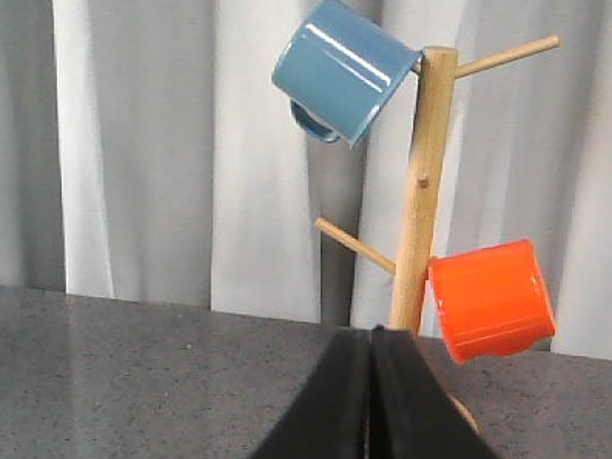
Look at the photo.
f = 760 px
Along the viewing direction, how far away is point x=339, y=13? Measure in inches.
17.7in.

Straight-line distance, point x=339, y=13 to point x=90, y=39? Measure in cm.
25.3cm.

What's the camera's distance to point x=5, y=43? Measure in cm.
66.8cm.

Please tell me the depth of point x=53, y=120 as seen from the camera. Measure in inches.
27.4in.

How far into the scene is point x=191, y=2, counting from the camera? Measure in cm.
64.1cm.

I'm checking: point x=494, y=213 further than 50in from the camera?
Nope.

